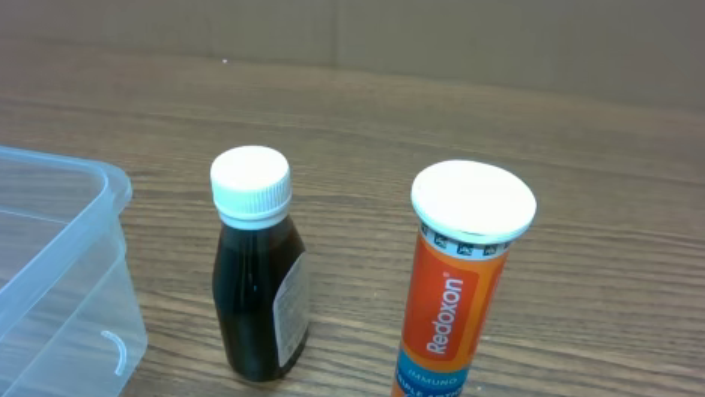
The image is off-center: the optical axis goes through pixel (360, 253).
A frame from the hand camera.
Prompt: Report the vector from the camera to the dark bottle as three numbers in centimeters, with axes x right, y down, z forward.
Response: [-4.1, 1.0, 20.0]

